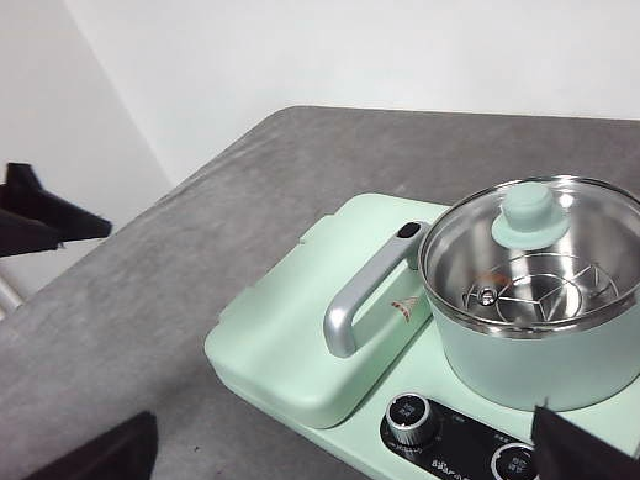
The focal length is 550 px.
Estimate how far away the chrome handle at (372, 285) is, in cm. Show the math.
True size ≈ 13.0 cm
Edge pixels: (328, 346), (418, 223)
Size in the image = √((418 − 328)² + (346 − 223)²) = 152 px
Distance from the camera = focal length × true size ÷ size in the image = 550 × 13.0 ÷ 152 = 47.0 cm
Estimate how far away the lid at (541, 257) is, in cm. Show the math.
True size ≈ 10.2 cm
Edge pixels: (527, 178), (555, 330)
Size in the image = √((555 − 527)² + (330 − 178)²) = 155 px
Distance from the camera = focal length × true size ÷ size in the image = 550 × 10.2 ÷ 155 = 36.2 cm
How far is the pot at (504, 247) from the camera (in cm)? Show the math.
True size ≈ 17.0 cm
Edge pixels: (471, 195), (568, 408)
Size in the image = √((568 − 471)² + (408 − 195)²) = 234 px
Distance from the camera = focal length × true size ÷ size in the image = 550 × 17.0 ÷ 234 = 40.0 cm
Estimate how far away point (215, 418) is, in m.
0.555
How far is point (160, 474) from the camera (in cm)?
52.6
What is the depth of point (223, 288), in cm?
71.6
